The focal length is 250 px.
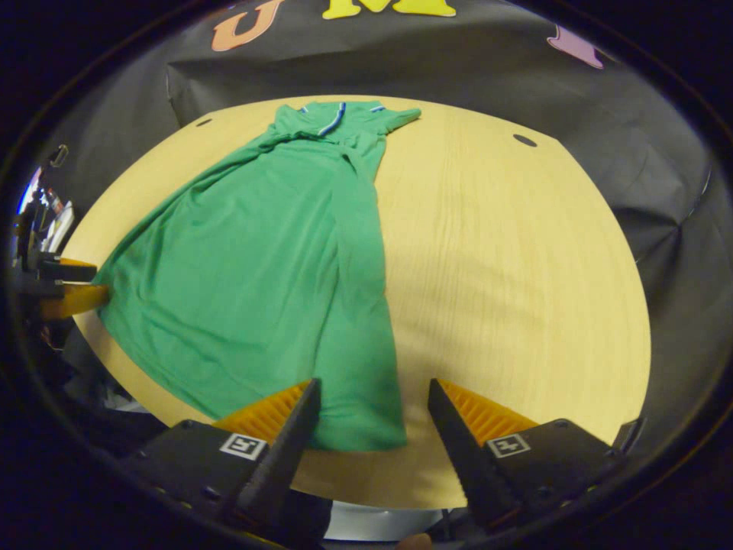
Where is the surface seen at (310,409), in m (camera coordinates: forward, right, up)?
(0.111, -0.030, -0.079)

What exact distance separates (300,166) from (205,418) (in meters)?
0.295

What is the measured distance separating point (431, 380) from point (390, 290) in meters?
0.073

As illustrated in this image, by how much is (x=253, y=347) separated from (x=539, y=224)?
0.290 metres

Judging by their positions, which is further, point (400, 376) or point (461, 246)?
point (461, 246)

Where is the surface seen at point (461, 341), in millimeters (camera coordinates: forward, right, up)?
(147, 61, -47)

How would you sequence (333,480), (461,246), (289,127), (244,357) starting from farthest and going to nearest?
1. (289,127)
2. (461,246)
3. (244,357)
4. (333,480)

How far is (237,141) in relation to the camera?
13.51 inches

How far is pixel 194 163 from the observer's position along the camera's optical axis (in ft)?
1.023

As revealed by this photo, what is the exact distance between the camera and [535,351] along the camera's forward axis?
139 mm

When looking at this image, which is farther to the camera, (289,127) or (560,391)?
(289,127)

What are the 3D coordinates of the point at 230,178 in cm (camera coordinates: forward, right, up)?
(25.1, -16.1, 13.7)

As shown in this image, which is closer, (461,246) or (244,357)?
(244,357)

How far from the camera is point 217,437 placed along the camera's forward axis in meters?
0.059

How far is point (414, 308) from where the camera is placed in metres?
0.162

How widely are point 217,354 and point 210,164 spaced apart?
13.05 inches

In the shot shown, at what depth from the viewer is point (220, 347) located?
0.489 ft

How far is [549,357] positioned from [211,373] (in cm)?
24.3

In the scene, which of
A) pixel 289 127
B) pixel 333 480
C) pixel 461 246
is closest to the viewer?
pixel 333 480

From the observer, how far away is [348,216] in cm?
21.2

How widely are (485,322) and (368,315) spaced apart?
0.262ft

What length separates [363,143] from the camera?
298 millimetres

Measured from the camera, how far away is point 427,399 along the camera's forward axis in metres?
0.130
